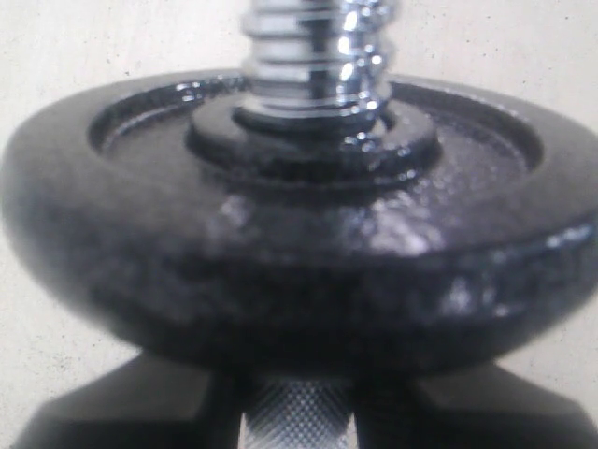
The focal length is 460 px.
1. Say the depth of the spot at pixel [37, 43]. (Unit: mm) A rough figure will do. Leave out the unit.
261
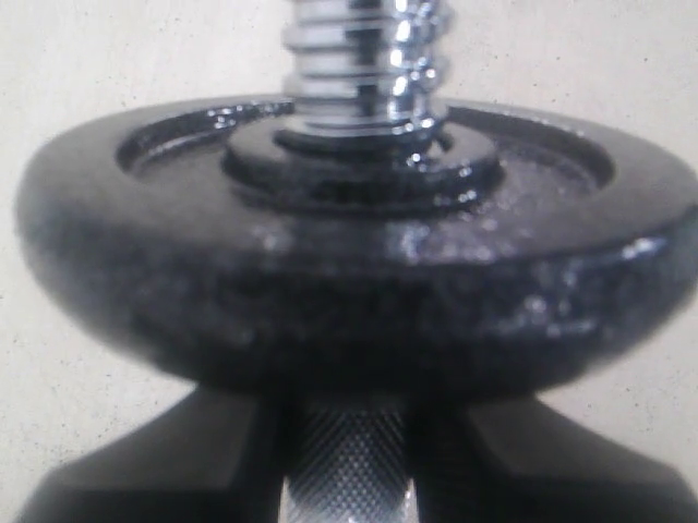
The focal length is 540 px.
2. Say the depth of the spot at pixel [164, 428]. (Unit: mm) A rough figure will do. Leave out the unit.
75
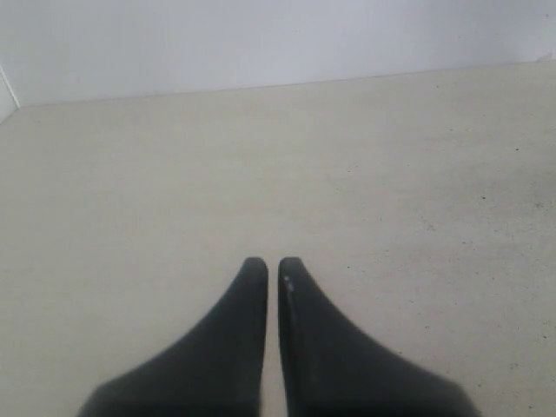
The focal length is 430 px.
3. Say the depth of the spot at pixel [301, 110]. (Unit: mm) A rough figure will do. Leave out the unit.
595
